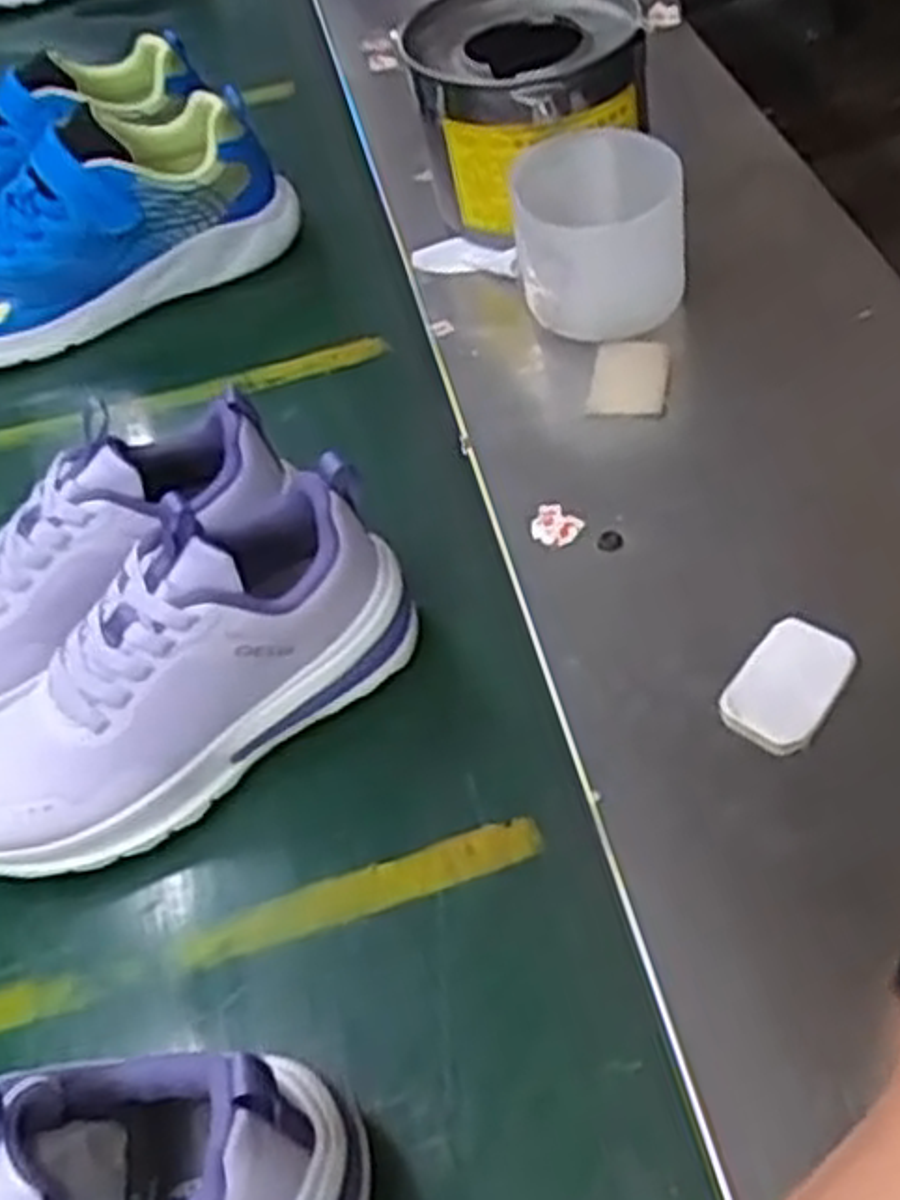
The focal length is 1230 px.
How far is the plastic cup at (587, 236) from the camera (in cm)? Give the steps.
Edges: (597, 128), (597, 343)
Physical size ≈ 12.0 cm
Apparent size = 343 − 128 = 215 px
Distance = focal length × physical size / apparent size = 1230 × 12.0 / 215 = 68.7 cm
